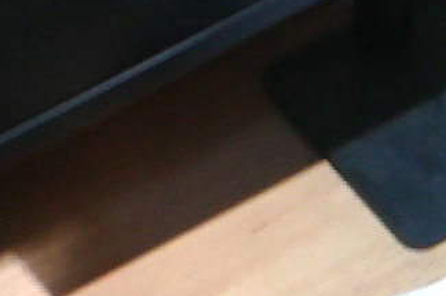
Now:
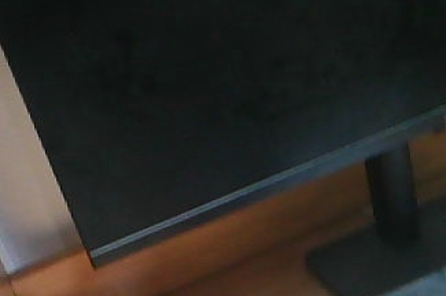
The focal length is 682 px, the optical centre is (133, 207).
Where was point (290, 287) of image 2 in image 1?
[243, 119]
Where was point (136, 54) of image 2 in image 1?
out of view
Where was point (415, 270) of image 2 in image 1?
[404, 97]
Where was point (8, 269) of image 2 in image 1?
out of view
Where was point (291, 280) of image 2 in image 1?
[245, 109]
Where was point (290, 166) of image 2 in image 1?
out of view
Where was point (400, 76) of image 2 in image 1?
out of view
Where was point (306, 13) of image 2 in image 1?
out of view
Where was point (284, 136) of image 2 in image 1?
out of view
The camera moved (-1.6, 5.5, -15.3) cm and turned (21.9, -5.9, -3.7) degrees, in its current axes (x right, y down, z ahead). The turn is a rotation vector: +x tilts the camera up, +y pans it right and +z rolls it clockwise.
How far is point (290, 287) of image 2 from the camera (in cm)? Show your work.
Match in image 1: (243, 119)
Lens distortion: small
Corrected for the turn = (243, 119) rotated by (-21.9, 5.9, 3.7) degrees = (318, 395)
Disparity in y = 395 - 287 = 108 px
Pixels from centre = 395 - 207 = 188 px
Depth = (focal length × move down - pixels from centre × move ahead) / disparity = (682 × 5.5 - 188 × (-15.3)) / 108 = (3751 - (-2876.4)) / 108 = 6627.4 / 108 = 61.4 cm
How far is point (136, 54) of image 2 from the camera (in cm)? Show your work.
Match in image 1: out of view, so can't triangulate
Depth by eye ≈ 38.9 cm
